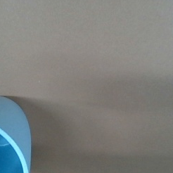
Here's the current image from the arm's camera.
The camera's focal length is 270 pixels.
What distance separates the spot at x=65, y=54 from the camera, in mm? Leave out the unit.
244
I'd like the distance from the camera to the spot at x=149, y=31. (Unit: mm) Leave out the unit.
246
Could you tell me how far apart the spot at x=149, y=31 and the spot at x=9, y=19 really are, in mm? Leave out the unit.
122
